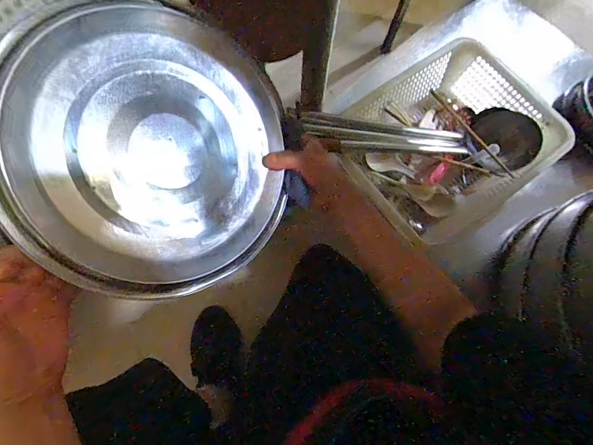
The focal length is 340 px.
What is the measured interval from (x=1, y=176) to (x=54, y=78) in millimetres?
92

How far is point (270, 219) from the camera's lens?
39.6 centimetres

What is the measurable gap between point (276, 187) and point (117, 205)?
17.1 cm

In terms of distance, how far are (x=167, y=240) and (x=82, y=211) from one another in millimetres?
80

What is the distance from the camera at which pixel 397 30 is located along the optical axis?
894mm

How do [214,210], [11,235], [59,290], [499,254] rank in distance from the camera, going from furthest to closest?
[499,254] > [214,210] > [59,290] > [11,235]

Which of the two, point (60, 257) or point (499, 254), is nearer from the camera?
point (60, 257)

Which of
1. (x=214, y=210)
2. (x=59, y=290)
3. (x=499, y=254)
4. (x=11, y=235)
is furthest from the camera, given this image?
(x=499, y=254)

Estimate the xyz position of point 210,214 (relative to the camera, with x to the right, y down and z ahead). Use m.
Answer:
(-0.095, -0.009, 0.366)

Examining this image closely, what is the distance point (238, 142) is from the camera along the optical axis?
38.0cm

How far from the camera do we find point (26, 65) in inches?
10.43

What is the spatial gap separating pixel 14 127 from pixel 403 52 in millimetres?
752

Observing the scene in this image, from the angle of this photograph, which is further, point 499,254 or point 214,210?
point 499,254

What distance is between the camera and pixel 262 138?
392 millimetres

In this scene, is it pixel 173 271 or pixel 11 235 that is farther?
pixel 173 271

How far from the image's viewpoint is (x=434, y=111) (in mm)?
707

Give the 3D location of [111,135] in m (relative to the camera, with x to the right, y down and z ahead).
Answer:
(-0.175, -0.082, 0.311)

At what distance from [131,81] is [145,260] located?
0.173 meters

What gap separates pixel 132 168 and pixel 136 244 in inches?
2.90

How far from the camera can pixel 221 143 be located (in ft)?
1.215

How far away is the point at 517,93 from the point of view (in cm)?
62.0

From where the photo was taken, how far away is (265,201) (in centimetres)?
39.5

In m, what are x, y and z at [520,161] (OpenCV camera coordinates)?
(0.450, -0.124, 0.678)
